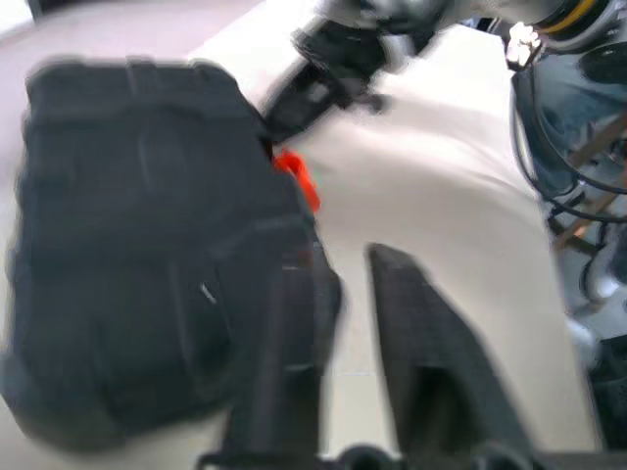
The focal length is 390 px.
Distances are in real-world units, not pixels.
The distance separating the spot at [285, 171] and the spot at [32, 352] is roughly 138 millimetres.
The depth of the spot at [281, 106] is 266 millimetres.
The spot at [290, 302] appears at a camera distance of 71 millimetres.
